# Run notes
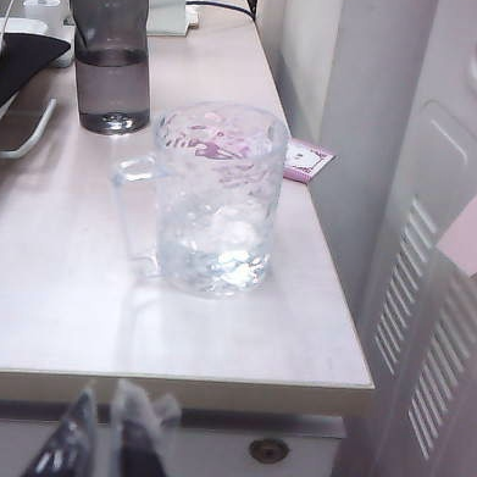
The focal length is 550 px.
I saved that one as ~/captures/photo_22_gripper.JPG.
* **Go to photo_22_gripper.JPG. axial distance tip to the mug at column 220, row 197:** 194 mm
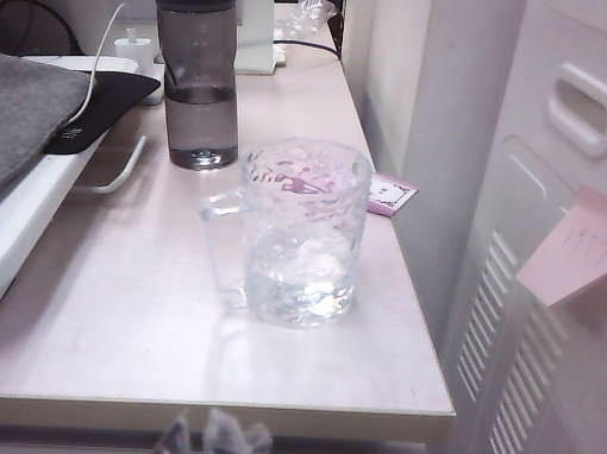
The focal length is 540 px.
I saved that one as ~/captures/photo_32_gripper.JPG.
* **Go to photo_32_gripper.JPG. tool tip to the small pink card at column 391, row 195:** 407 mm
